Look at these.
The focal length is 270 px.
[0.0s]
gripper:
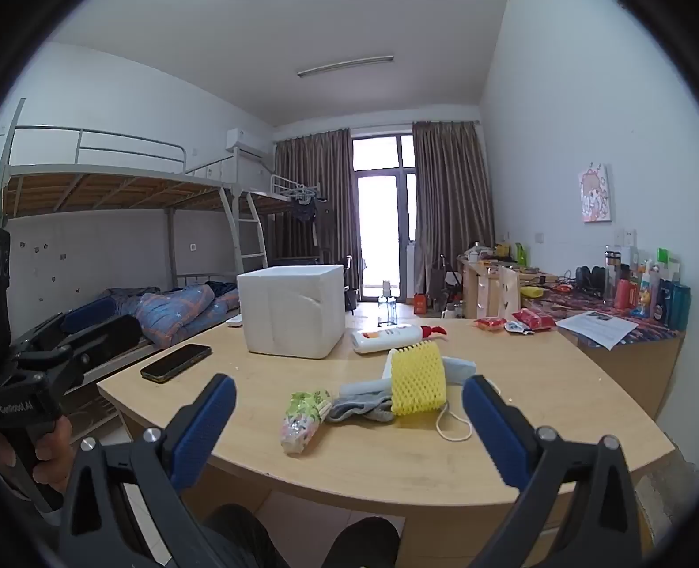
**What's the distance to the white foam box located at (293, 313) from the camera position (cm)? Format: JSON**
{"value_cm": 48.4}

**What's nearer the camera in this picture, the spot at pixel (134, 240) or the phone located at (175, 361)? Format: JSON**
{"value": "phone located at (175, 361)"}

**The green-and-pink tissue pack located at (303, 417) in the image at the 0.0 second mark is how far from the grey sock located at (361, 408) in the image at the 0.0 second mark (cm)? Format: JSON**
{"value_cm": 7.2}

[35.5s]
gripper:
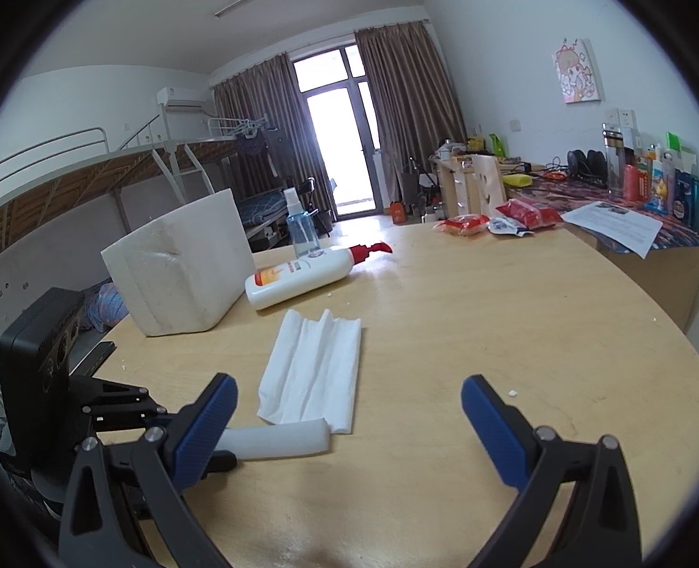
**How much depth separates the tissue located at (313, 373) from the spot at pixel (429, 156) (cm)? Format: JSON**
{"value_cm": 294.0}

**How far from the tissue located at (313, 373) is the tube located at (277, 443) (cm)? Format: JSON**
{"value_cm": 6.2}

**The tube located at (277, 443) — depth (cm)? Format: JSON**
{"value_cm": 14.8}

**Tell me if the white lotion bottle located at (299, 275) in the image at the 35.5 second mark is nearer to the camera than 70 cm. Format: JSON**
{"value": true}

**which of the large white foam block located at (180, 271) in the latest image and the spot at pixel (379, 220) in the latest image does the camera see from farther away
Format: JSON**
{"value": "spot at pixel (379, 220) in the latest image"}

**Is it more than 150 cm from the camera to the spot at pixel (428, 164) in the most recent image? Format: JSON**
{"value": true}

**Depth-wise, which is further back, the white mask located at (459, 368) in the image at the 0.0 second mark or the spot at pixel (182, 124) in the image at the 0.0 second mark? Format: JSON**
{"value": "spot at pixel (182, 124) in the image at the 0.0 second mark"}

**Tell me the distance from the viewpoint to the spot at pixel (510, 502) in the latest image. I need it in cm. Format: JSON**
{"value_cm": 8.4}

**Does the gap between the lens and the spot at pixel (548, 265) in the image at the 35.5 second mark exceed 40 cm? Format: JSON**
{"value": false}

